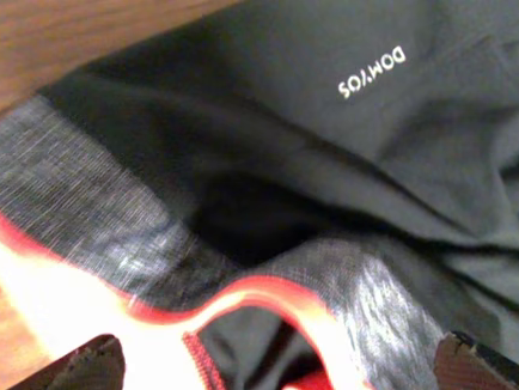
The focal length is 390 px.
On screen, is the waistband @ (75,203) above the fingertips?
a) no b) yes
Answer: b) yes
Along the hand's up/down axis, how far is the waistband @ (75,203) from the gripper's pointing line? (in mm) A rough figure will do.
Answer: up 7 millimetres
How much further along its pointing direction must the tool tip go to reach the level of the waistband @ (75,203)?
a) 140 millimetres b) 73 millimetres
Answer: b) 73 millimetres
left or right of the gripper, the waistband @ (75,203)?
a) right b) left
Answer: b) left
